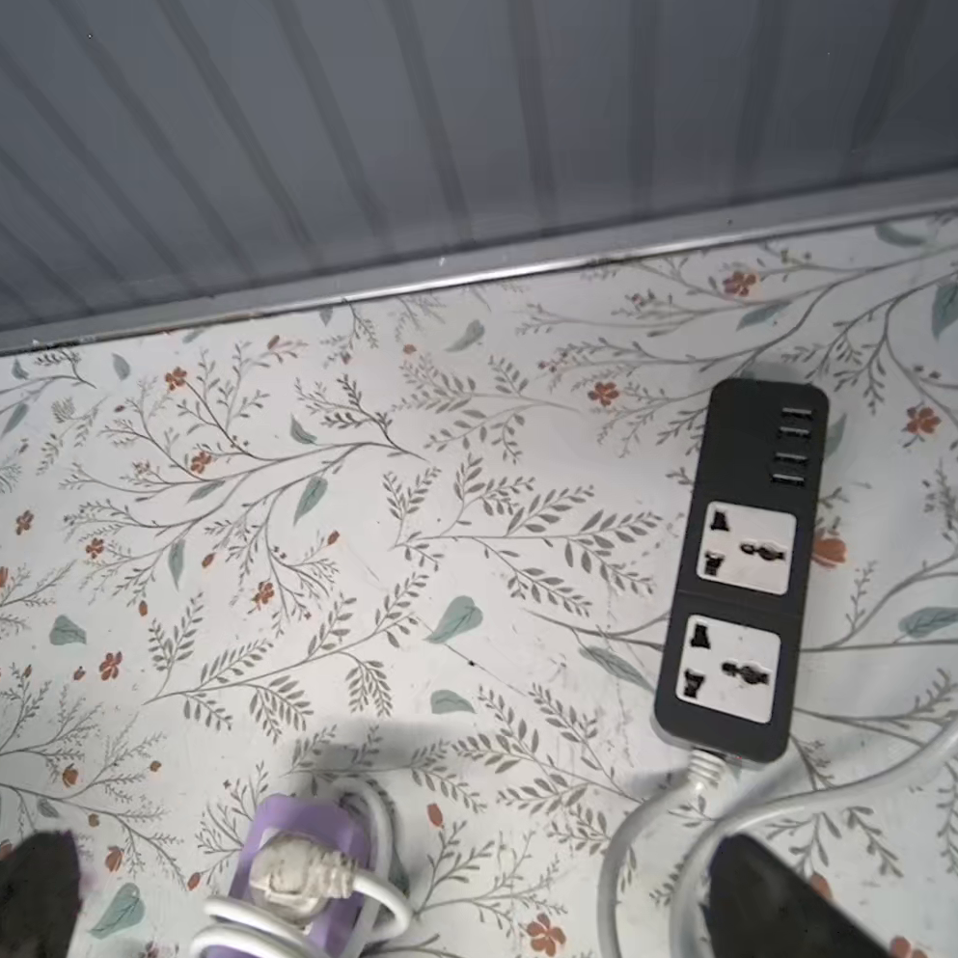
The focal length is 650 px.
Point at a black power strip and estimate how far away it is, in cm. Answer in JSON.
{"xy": [737, 611], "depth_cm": 27.0}
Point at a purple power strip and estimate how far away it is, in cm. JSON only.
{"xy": [287, 819], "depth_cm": 29.0}
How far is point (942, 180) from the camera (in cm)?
34.4
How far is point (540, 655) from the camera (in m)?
0.319
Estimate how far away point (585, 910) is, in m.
0.273
